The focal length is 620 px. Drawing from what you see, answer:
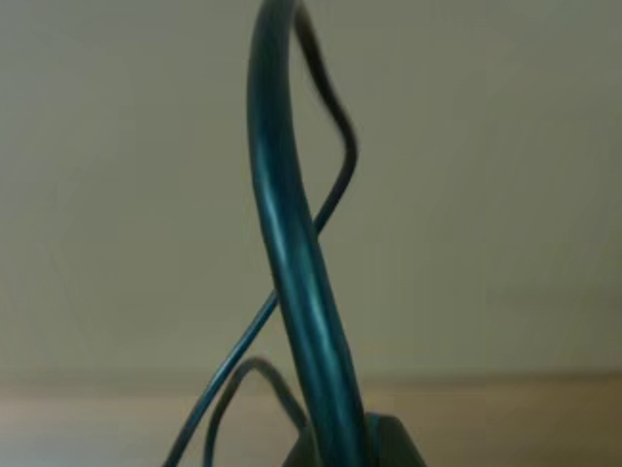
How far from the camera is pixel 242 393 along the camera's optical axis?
0.590 metres

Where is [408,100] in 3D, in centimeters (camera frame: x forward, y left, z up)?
(35.9, -5.8, 7.8)

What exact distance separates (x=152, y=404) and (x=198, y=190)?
0.263 meters

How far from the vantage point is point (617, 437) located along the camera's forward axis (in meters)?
0.506

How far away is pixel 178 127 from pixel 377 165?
12.7 centimetres

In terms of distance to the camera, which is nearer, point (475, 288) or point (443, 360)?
point (475, 288)

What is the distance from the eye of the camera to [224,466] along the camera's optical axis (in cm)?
54.5

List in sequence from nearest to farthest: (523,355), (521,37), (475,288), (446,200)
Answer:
(521,37) < (446,200) < (475,288) < (523,355)

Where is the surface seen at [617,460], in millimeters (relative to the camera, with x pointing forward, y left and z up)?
(493, -251, -186)

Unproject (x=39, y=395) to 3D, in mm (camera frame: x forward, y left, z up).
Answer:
(623, 261, -156)

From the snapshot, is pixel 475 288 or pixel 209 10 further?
pixel 475 288

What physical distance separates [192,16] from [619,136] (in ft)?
0.845

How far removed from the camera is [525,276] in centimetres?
45.9

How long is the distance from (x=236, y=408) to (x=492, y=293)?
26.0cm

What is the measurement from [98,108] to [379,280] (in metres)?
0.233

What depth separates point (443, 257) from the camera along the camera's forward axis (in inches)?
17.84

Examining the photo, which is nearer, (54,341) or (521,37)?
(521,37)

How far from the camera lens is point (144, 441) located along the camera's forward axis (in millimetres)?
572

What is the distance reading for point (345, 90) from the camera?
35.9cm

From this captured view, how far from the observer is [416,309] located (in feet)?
1.643

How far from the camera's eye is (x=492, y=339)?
52.3cm

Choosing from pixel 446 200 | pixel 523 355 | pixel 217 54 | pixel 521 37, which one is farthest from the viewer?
pixel 523 355

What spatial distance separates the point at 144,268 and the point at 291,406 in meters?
0.188
